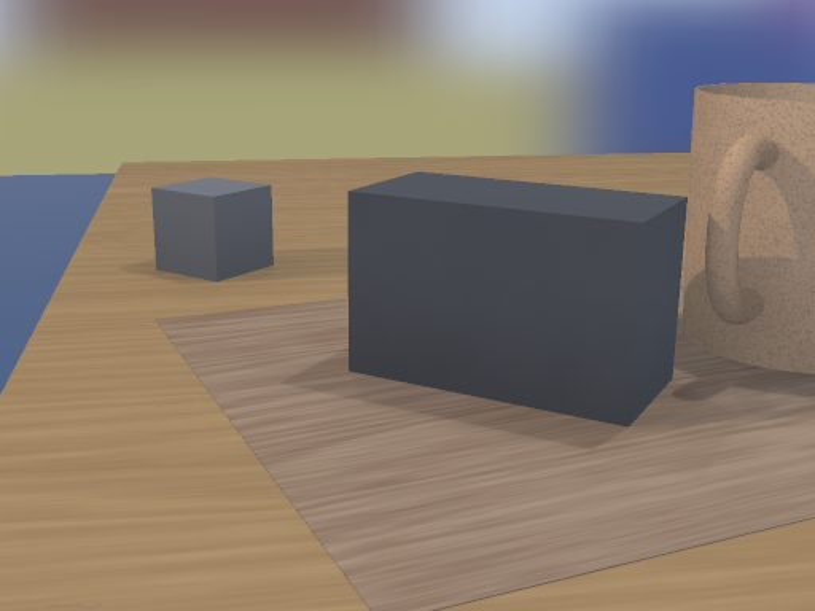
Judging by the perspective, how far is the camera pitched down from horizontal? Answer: approx. 16 degrees
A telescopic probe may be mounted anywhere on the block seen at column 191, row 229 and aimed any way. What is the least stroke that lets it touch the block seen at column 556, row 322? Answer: approx. 11.1 cm
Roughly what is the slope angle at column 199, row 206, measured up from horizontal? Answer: approx. 90 degrees
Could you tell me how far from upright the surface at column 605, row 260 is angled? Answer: approx. 0 degrees
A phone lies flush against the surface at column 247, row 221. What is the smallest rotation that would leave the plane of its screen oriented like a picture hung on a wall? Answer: approx. 0 degrees
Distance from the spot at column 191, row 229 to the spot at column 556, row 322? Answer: approx. 20.5 cm
